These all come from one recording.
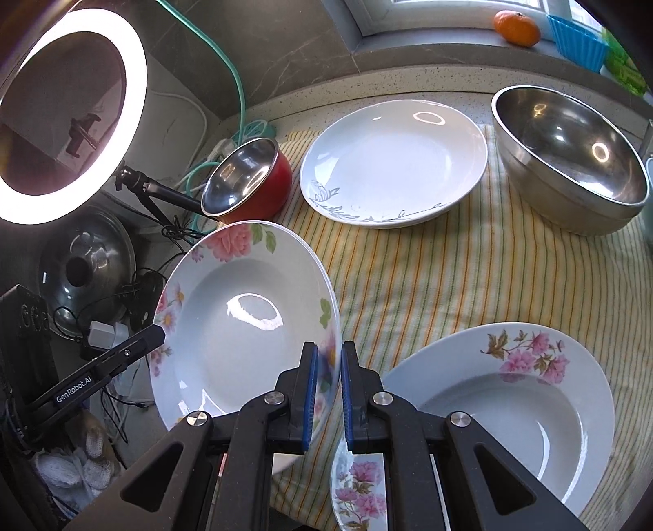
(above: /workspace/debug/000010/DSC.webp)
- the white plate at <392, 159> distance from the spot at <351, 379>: 0.221m
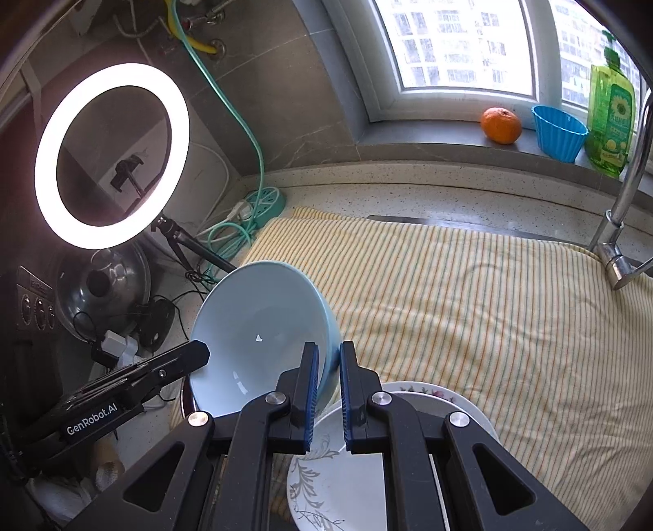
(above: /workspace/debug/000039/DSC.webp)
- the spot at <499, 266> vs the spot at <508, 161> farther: the spot at <508, 161>
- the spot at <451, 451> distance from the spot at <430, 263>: 0.279m
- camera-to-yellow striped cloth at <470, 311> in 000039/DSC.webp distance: 0.251m
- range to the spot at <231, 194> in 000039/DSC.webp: 0.613m
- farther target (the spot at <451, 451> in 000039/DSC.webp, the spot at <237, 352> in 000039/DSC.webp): the spot at <237, 352> in 000039/DSC.webp
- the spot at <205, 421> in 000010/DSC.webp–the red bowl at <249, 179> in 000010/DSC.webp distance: 0.277m
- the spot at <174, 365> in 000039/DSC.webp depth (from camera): 0.130m
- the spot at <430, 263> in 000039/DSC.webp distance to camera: 0.305m
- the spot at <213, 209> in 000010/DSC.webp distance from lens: 0.253m
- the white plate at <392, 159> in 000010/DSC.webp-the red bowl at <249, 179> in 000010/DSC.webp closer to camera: the white plate
